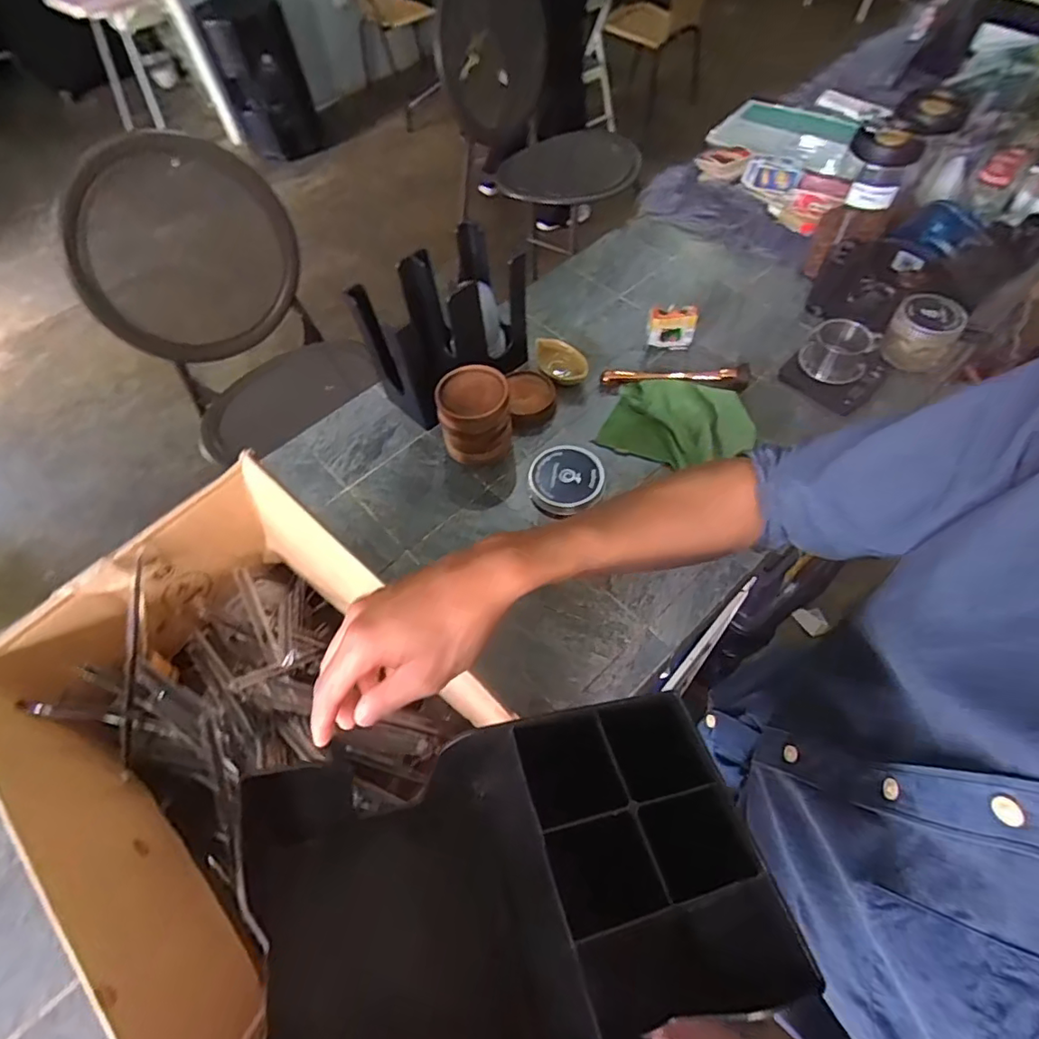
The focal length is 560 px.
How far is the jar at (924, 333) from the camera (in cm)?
85.5
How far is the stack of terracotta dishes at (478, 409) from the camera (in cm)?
80.4
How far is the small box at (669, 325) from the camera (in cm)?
90.0
